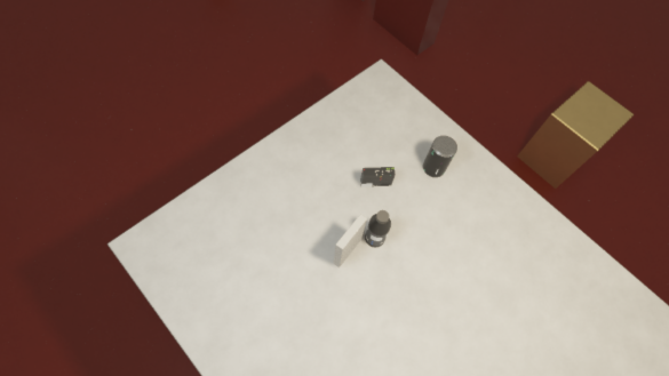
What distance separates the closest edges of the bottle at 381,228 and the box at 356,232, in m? Approximately 0.011 m
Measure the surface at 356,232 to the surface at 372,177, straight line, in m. Approximately 0.220 m
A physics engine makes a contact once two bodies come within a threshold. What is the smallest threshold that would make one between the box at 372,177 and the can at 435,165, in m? Approximately 0.098 m
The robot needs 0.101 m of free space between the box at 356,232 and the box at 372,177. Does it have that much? Yep
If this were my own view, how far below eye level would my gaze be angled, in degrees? Approximately 63°
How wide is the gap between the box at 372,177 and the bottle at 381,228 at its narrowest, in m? Approximately 0.124 m
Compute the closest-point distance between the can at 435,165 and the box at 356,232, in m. Approximately 0.275 m
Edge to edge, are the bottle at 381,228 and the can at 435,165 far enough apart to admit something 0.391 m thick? Nope
